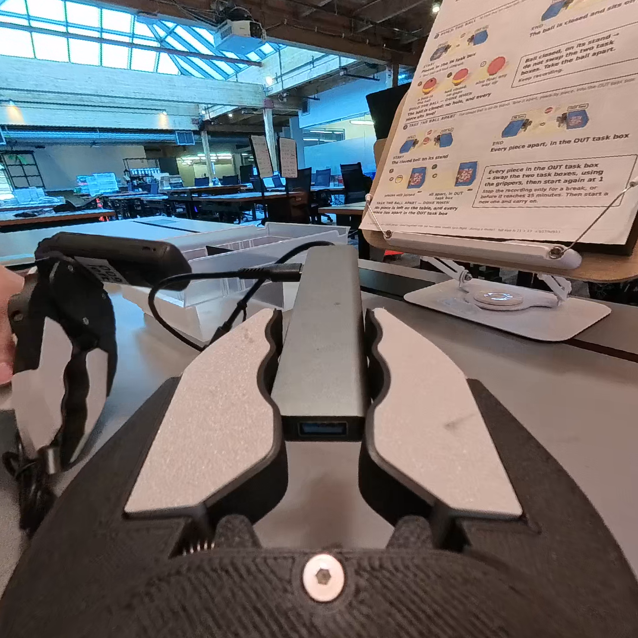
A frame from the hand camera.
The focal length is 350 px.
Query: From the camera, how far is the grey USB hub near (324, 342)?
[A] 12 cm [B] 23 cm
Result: A
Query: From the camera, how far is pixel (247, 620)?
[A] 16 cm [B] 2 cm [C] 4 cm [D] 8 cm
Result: C
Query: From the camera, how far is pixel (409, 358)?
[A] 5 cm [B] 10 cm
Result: B
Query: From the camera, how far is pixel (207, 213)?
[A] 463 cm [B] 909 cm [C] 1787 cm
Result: A
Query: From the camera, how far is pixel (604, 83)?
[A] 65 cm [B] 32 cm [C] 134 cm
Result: B
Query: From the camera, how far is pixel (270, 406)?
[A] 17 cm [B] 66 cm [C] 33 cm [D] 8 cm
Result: D
